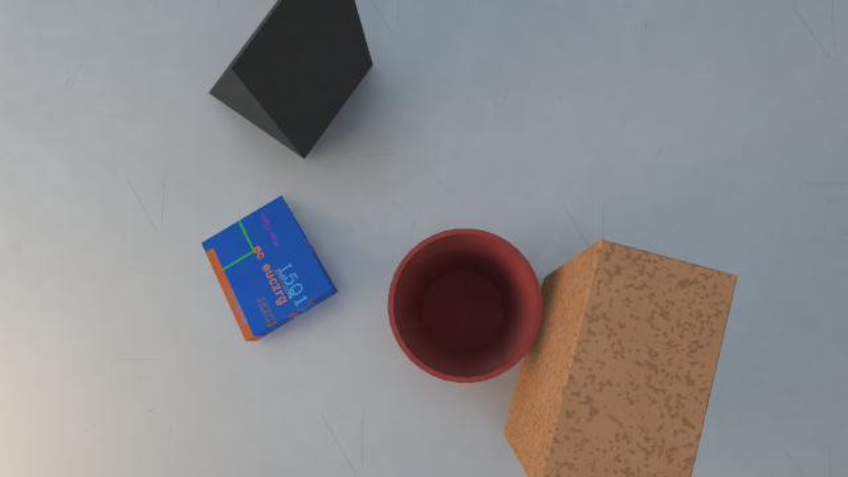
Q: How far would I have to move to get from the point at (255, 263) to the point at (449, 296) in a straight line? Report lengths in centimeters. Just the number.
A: 12.9
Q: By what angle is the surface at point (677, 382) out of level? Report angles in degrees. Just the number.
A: 0
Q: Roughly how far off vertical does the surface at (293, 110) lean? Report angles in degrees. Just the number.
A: 0
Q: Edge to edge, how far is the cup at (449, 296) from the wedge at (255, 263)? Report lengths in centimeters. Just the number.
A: 5.0
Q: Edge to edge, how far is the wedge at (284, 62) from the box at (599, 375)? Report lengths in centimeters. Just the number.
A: 17.8
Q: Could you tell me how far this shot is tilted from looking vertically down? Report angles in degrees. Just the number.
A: 8
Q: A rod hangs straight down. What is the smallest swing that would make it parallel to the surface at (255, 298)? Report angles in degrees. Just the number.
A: 70
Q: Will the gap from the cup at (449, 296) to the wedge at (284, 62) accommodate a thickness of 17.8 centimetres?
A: nope
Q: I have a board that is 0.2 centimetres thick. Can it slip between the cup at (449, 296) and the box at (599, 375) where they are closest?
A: yep
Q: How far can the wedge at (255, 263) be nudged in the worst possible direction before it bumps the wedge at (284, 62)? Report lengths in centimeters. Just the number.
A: 2.9
